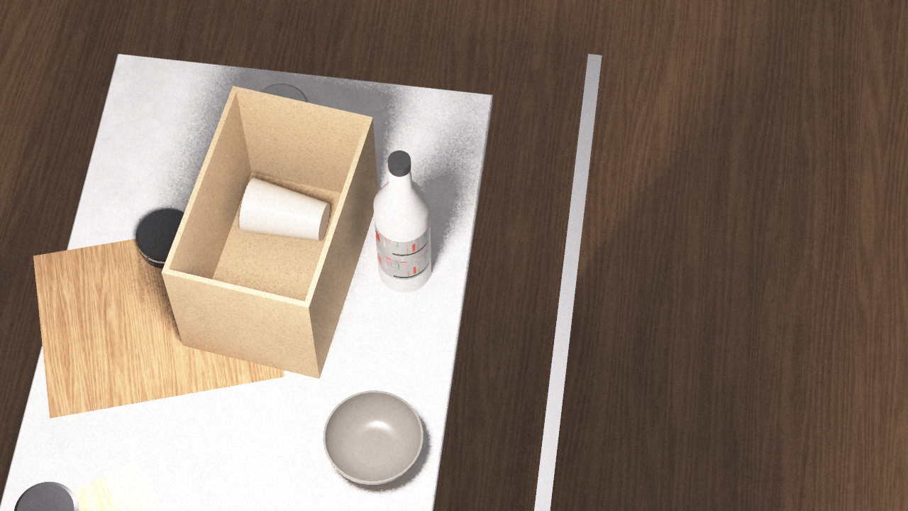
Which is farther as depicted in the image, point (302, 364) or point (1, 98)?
point (1, 98)

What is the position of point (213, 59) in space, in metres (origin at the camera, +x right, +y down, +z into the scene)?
(-0.475, -0.388, 3.726)

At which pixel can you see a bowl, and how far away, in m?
(373,437), 2.575 m

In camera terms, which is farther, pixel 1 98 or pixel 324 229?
pixel 1 98

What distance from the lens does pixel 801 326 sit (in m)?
3.45

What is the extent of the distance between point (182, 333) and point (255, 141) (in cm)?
29.8

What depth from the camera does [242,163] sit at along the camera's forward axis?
2709mm

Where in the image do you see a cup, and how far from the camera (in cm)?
(282, 212), 266.4 cm

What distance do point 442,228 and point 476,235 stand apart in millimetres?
804

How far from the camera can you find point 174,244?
247.1 centimetres

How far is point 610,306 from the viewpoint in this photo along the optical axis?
11.370 feet

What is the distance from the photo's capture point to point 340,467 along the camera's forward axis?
2533mm

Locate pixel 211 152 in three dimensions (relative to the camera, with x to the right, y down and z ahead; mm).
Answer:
(-326, -138, 2537)

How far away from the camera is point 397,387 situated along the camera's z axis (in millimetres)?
2615

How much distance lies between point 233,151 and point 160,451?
1.410ft

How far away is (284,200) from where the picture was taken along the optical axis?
2668 mm

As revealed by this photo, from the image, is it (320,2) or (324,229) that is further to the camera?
(320,2)

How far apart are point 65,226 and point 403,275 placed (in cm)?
112.7

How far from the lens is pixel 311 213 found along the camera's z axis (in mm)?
2664
